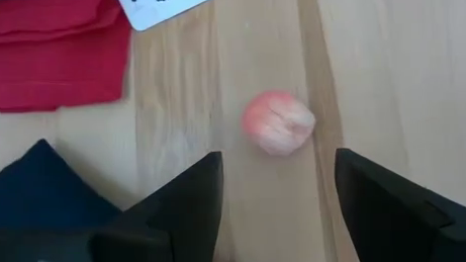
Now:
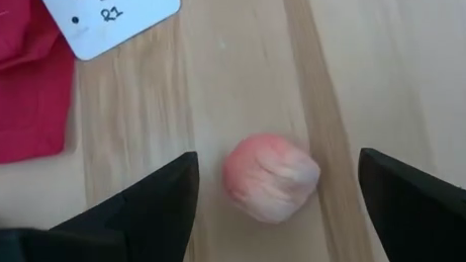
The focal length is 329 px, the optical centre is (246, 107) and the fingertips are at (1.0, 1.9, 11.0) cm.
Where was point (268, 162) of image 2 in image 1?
[277, 110]
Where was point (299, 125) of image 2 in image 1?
[302, 89]
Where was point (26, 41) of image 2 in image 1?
[99, 13]
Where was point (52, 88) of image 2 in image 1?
[112, 50]
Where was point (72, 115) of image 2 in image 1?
[127, 72]
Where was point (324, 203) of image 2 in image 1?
[317, 144]
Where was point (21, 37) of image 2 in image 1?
[95, 9]
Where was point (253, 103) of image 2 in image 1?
[267, 70]
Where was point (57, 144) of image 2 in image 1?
[115, 93]
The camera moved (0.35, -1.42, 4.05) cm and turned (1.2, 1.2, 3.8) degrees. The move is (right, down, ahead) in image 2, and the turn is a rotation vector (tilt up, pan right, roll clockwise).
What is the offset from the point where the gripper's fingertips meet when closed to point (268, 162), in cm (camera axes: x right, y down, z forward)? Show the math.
In image 1: (277, 110)
Lens distortion: small
With the camera's turn undone = (277, 110) rotated by (-1.2, -1.2, -3.8) degrees = (270, 115)
Shift in y = 115 − 162 = -47 px
Pixels from centre = 115 − 107 = 8 px
Depth = (focal length × move down − pixels from centre × move ahead) ÷ shift = (329 × (-1.42) − 8 × 4.05) ÷ (-47) = (-467.18 − 32.4) ÷ (-47) = -499.58 ÷ (-47) = 10.6 cm
Right of the camera = (x − centre x) × depth ÷ focal length = (268 − 246) × 10.6 ÷ 329 = 0.7 cm
Down from the camera = (y − centre y) × depth ÷ focal length = (162 − 107) × 10.6 ÷ 329 = 1.8 cm
Offset = (right, down, depth) − fingertips = (0.7, 1.8, 10.6) − (1.0, 1.9, 11.0) = (-0.3, -0.1, -0.4) cm
Between the fingers? yes
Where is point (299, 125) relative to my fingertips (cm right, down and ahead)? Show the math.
In image 1: (302, 89)
Lens distortion: small
With the camera's turn undone = (302, 89) rotated by (-1.2, -1.2, -3.8) degrees = (294, 93)
Shift in y = 93 − 125 = -32 px
Pixels from centre = 93 − 107 = -14 px
Depth = (focal length × move down − pixels from centre × move ahead) ÷ shift = (329 × (-1.42) − (-14) × 4.05) ÷ (-32) = (-467.18 − (-56.7)) ÷ (-32) = -410.48 ÷ (-32) = 12.8 cm
Right of the camera = (x − centre x) × depth ÷ focal length = (299 − 246) × 12.8 ÷ 329 = 2.1 cm
Down from the camera = (y − centre y) × depth ÷ focal length = (125 − 107) × 12.8 ÷ 329 = 0.7 cm
Offset = (right, down, depth) − fingertips = (2.1, 0.7, 12.8) − (1.0, 1.9, 11.0) = (1.1, -1.2, 1.8) cm
Between the fingers? no
